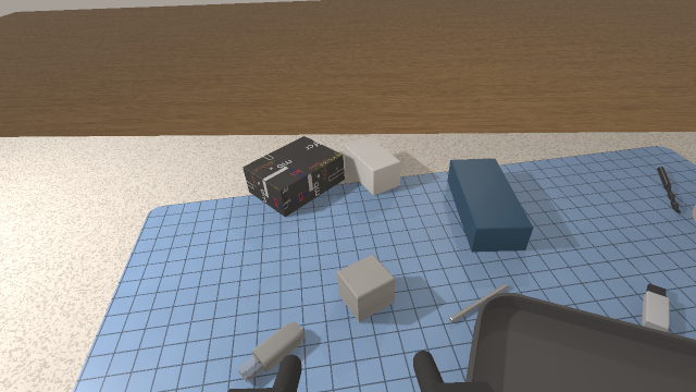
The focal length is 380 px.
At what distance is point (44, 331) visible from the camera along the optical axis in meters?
0.328

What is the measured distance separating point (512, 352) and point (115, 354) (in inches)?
12.31

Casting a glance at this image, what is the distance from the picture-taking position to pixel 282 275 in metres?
0.363

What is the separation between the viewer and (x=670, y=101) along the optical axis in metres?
1.941

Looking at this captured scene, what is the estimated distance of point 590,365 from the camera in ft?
0.913

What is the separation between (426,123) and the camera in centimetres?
188.3

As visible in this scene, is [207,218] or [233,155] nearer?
[207,218]

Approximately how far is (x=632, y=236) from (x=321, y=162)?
13.10 inches

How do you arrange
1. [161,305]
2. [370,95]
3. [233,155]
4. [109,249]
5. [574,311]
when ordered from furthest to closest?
[370,95]
[233,155]
[109,249]
[161,305]
[574,311]

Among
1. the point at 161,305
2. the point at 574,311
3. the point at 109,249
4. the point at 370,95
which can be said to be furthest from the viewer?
the point at 370,95

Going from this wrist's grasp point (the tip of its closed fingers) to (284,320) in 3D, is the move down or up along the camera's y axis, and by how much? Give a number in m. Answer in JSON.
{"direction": "down", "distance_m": 0.033}

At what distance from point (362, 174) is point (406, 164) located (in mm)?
77

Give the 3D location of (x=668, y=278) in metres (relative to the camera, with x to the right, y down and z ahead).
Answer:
(0.285, 0.073, 0.339)

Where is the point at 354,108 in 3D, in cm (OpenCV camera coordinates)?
(3.2, -47.3, 205.8)

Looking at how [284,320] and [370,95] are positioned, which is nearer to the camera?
[284,320]

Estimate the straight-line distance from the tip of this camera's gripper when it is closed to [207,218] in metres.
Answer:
0.318

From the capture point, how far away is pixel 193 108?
2.158 meters

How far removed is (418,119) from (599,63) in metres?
1.391

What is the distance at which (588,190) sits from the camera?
1.445 ft

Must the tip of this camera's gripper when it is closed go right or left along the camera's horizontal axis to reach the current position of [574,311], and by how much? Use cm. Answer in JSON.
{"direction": "right", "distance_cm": 17.2}

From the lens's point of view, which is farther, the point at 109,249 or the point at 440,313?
the point at 109,249

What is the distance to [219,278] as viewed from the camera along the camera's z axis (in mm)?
364

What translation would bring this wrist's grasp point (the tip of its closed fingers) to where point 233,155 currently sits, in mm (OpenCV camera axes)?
(-166, -129, 375)

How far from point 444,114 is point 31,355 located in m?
1.881

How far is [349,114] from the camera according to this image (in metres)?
1.999

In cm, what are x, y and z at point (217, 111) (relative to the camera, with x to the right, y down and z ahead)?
(-72.6, -46.7, 210.9)

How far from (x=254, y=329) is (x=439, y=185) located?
0.881 ft
